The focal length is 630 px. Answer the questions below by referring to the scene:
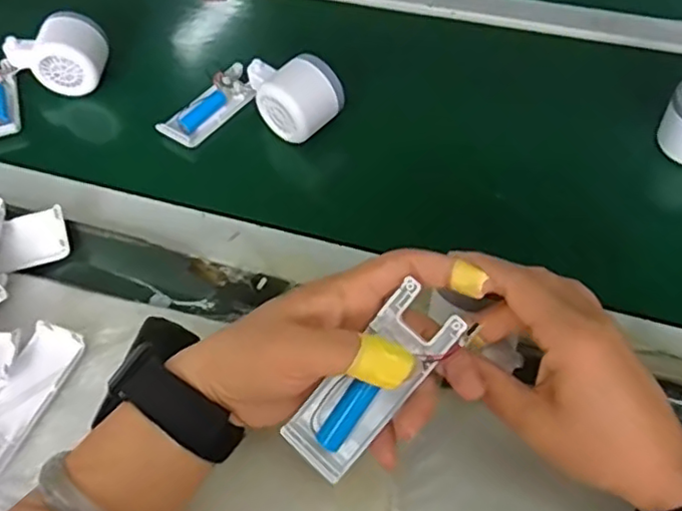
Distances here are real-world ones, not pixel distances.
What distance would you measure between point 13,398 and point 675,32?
63.5cm

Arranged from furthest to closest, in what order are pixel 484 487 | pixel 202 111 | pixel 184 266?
pixel 202 111 → pixel 184 266 → pixel 484 487

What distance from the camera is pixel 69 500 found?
0.32m

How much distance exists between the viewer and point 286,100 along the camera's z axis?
0.52 m

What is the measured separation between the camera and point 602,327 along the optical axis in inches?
11.22

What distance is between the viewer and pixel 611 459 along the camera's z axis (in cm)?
27.2

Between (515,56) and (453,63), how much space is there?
0.202ft

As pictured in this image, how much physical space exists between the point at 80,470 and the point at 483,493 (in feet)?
0.71

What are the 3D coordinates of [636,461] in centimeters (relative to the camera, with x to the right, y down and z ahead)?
(12.9, 9.0, 26.8)

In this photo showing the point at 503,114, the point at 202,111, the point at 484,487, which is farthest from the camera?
the point at 503,114

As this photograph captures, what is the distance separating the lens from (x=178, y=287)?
47.0 centimetres

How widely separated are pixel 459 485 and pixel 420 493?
2.3 centimetres

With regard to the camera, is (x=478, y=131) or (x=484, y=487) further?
(x=478, y=131)

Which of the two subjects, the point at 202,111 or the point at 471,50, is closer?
the point at 202,111

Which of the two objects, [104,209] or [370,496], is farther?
[104,209]

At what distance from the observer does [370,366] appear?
0.29 metres

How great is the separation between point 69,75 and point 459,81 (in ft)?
1.22

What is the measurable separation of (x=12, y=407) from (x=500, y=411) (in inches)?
12.20

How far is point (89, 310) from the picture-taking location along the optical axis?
45.4cm

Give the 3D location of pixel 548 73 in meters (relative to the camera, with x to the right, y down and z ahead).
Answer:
(0.206, -0.181, 0.615)

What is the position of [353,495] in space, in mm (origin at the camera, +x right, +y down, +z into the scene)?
(8, 141, 368)

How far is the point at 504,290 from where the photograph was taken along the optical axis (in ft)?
0.99

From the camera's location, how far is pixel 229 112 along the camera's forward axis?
1.893 ft
